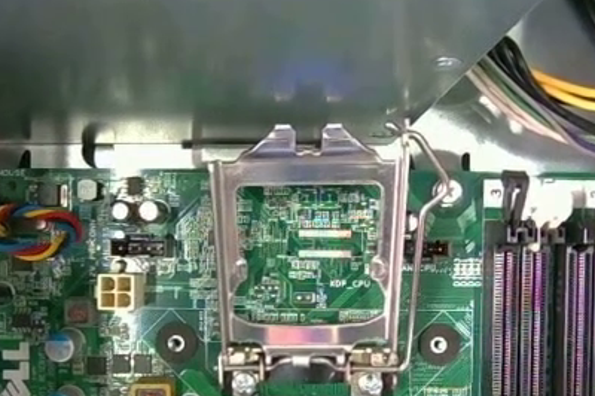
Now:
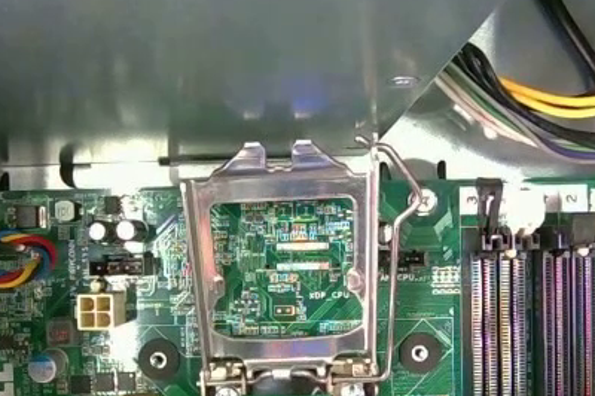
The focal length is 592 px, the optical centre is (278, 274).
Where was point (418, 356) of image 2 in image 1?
[437, 348]
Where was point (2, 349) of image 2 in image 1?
[18, 327]
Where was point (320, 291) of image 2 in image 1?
[341, 279]
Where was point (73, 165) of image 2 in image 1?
[95, 146]
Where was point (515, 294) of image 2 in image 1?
[537, 288]
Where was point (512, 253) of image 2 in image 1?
[536, 247]
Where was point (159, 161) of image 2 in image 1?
[183, 144]
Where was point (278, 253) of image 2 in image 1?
[300, 240]
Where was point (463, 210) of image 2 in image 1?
[487, 203]
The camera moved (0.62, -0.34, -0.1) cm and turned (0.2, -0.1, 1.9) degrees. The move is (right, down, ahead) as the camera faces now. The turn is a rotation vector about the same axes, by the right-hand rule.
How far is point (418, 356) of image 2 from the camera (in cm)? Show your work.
In image 1: (437, 348)
Lens distortion: small
Without the rotation = (437, 348) rotated by (-0.2, 0.1, -1.9) degrees = (441, 345)
Parallax in x = 441 - 418 = 23 px
Pixels from centre = 441 - 278 = 163 px
Depth = (focal length * move right - pixels from centre * move ahead) / parallax = (592 * 0.62 - 163 * (-0.1)) / 23 = (367.04 - (-16.3)) / 23 = 383.34 / 23 = 16.7 cm
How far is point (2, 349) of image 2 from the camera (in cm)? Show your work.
In image 1: (18, 327)
Lens distortion: small
Without the rotation = (18, 327) rotated by (-0.2, 0.1, -1.9) degrees = (21, 338)
Parallax in x = 21 - 2 = 19 px
Pixels from centre = 21 - 278 = -257 px
Depth = (focal length * move right - pixels from centre * move ahead) / parallax = (592 * 0.62 - (-257) * (-0.1)) / 19 = (367.04 - 25.7) / 19 = 341.34 / 19 = 18.0 cm
